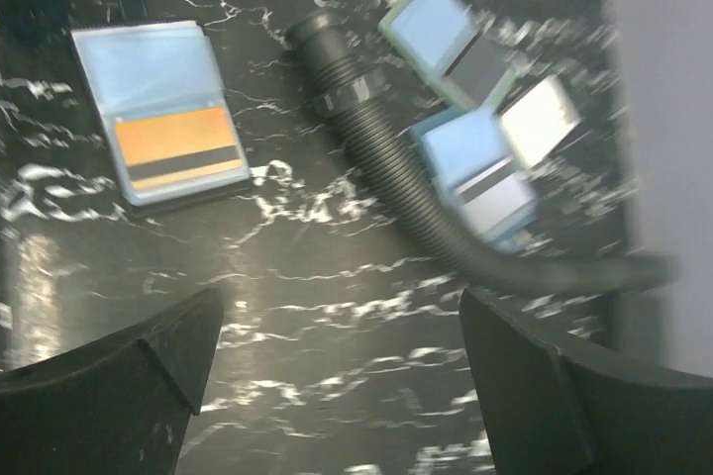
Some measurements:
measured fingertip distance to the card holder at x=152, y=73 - 29 centimeters.
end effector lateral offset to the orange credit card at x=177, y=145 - Left by 13 centimeters.
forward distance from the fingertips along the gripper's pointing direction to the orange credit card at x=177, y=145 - 20 centimeters.
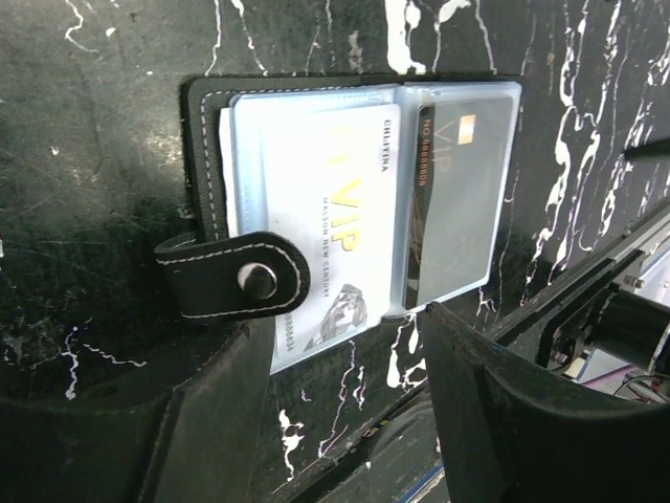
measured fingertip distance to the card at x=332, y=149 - 5 centimeters.
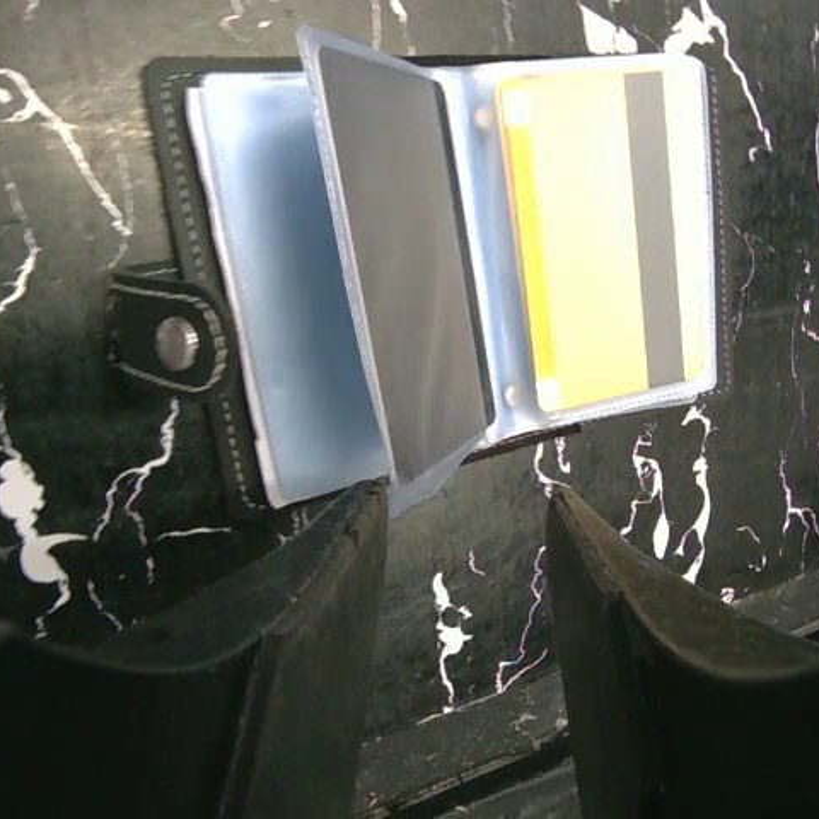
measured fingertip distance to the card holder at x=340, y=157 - 7 centimeters.
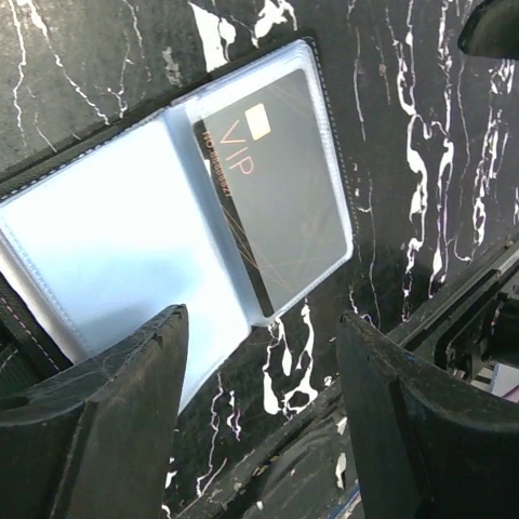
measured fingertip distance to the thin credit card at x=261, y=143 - 7 centimeters.
